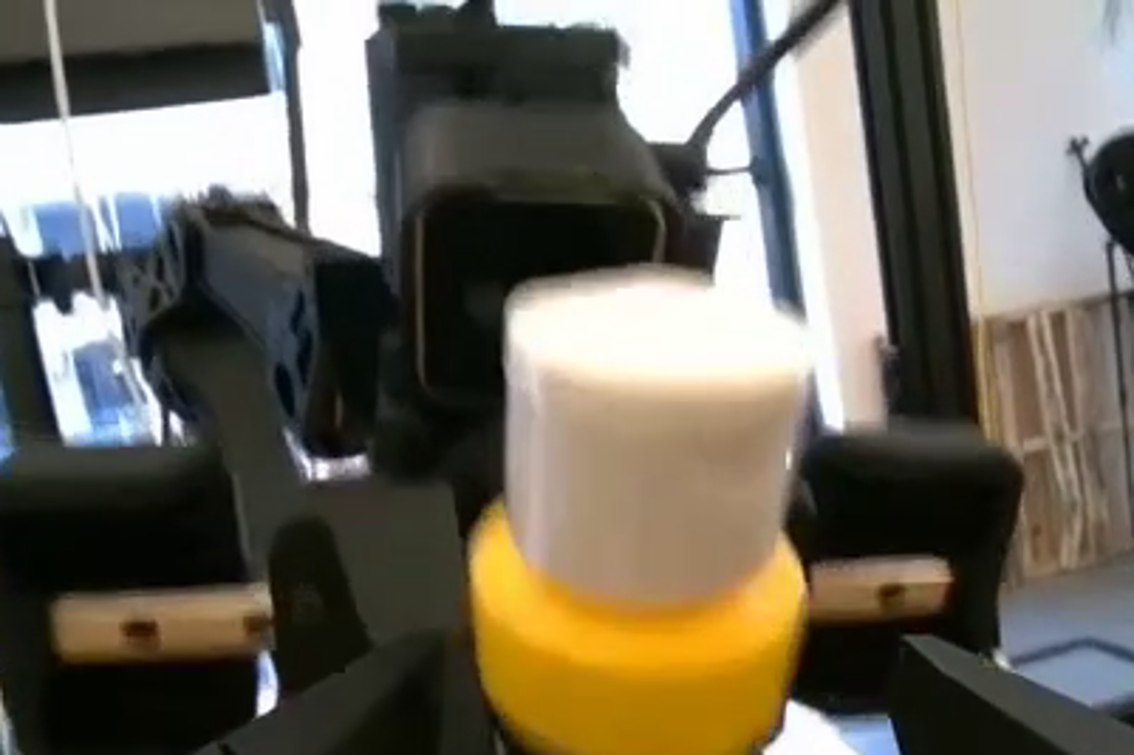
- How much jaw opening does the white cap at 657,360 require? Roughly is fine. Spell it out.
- Twenty-four millimetres
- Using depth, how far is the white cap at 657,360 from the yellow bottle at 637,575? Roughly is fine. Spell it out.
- Eighteen millimetres
